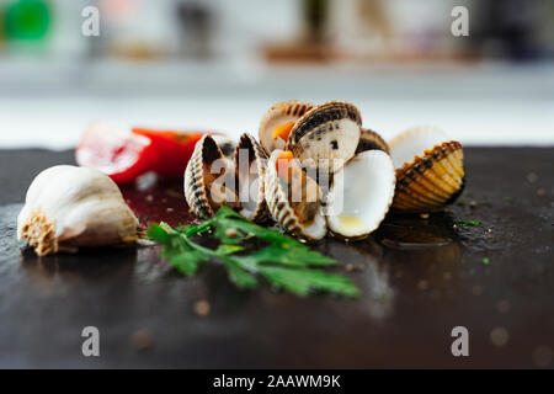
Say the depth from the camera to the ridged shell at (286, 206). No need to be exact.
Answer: 317 millimetres.
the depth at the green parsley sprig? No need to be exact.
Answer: 313 millimetres.
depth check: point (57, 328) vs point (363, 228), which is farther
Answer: Point (363, 228).
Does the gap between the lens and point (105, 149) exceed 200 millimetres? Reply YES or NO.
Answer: YES.
